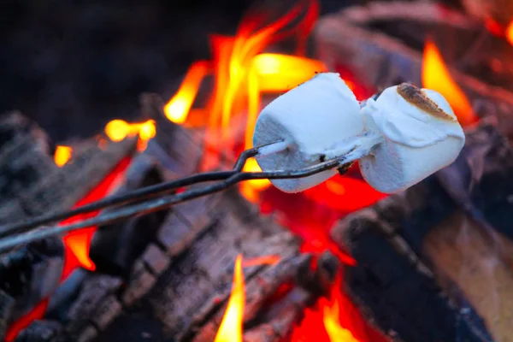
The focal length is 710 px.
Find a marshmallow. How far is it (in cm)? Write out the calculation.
Pixel: (309, 128)
Opposite edges: (271, 181), (346, 85)
Size in pixels = √((346 − 271)² + (181 − 85)²) = 122 px
Actual size ≈ 3.4 cm
Depth = focal length × actual size / size in pixels = 710 × 3.4 / 122 = 19.8 cm
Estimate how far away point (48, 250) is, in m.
0.253
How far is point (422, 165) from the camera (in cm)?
20.2
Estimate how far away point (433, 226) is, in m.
0.277
